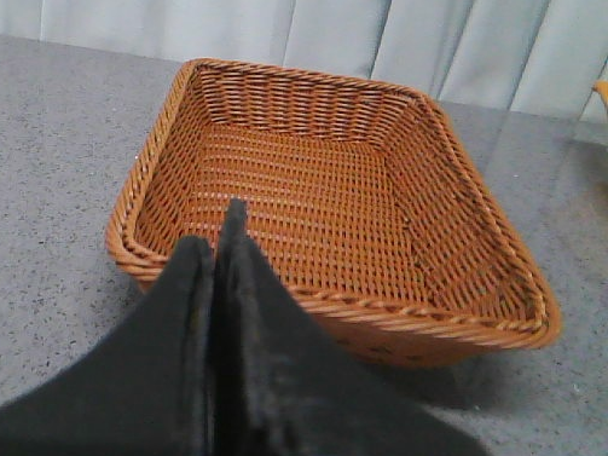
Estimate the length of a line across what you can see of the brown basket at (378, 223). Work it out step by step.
Real span ≈ 25.2 cm
Edge pixels: (145, 145), (541, 273)
Span in pixels = √((541 − 145)² + (273 − 145)²) = 416 px
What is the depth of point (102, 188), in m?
0.473
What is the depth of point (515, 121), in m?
0.739
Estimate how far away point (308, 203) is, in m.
0.474
